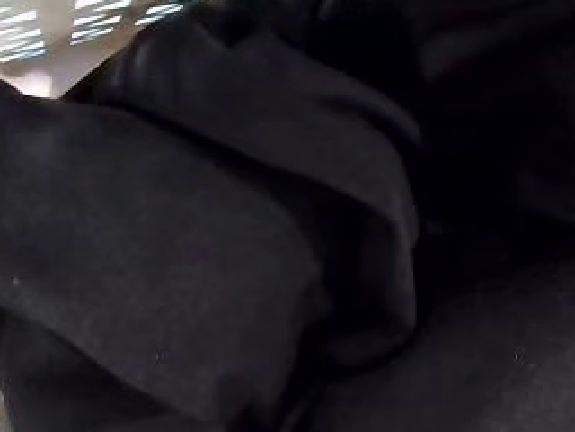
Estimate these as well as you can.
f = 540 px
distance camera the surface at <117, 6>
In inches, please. 4.0 inches
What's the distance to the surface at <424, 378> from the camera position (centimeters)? 9.5 centimeters
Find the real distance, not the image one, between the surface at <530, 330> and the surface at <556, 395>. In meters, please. 0.011 meters
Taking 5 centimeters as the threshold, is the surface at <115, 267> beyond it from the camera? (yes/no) yes
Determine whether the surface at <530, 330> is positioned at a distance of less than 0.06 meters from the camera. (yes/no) no
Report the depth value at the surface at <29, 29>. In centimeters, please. 10.0 centimeters
